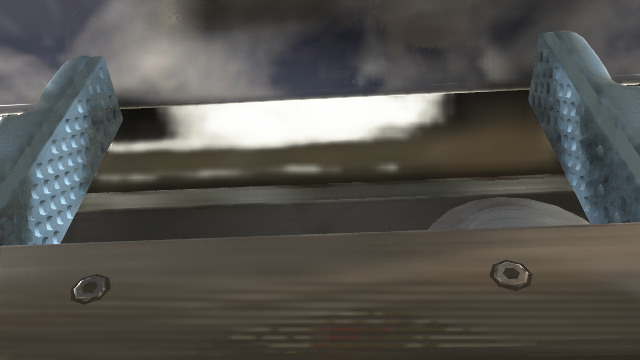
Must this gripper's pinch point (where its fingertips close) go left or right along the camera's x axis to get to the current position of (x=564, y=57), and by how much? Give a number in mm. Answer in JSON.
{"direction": "right", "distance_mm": 57}

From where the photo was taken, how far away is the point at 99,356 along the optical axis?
0.07 m

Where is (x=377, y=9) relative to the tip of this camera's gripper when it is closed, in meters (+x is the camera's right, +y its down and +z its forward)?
(0.019, -0.030, 0.042)

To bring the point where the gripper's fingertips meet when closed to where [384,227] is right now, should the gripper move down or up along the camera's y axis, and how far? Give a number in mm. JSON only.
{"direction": "down", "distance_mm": 43}

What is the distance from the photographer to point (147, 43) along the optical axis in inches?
8.36

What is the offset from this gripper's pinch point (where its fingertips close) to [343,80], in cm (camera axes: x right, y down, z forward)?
(0.8, -0.9, 5.8)

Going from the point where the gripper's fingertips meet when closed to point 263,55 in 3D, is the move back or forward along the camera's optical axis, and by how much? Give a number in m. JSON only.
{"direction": "forward", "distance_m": 0.053}

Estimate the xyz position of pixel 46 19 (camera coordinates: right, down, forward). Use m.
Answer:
(-0.093, -0.055, 0.207)

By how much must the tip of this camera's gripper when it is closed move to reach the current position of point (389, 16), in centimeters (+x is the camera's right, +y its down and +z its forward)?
(2.3, -2.8, 4.3)

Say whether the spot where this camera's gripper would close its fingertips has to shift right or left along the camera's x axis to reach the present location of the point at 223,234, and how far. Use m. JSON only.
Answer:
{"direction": "left", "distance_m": 0.034}

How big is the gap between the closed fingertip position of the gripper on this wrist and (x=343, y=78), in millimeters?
59

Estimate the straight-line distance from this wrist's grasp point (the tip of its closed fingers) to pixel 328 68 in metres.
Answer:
0.06

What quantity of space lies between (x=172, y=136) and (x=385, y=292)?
0.20 metres

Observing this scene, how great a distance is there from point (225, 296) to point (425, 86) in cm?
16.5

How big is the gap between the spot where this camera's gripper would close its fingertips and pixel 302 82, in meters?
0.06

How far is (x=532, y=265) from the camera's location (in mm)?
72

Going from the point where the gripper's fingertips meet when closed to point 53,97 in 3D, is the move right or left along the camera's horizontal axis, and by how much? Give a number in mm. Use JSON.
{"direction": "left", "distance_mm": 62}

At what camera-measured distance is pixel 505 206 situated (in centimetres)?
15.9

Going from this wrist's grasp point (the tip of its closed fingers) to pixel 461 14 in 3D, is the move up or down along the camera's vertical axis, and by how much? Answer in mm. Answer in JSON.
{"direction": "up", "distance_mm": 28}

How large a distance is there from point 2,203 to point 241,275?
0.199ft
